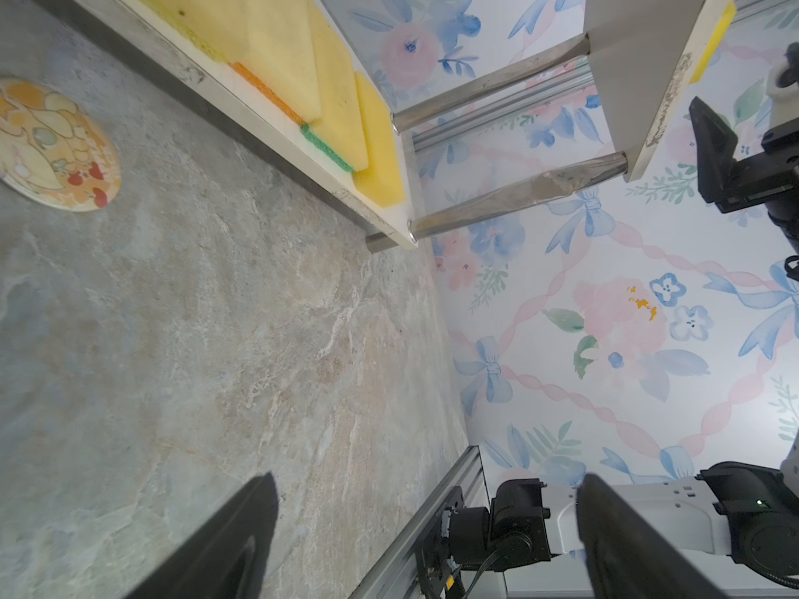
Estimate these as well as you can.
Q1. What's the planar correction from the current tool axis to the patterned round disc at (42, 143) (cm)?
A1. 17.7 left, 7.1 up

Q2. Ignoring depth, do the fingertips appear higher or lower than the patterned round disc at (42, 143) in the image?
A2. lower

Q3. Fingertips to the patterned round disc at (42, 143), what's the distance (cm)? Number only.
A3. 22.5

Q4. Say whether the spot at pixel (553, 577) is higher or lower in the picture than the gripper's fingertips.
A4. lower

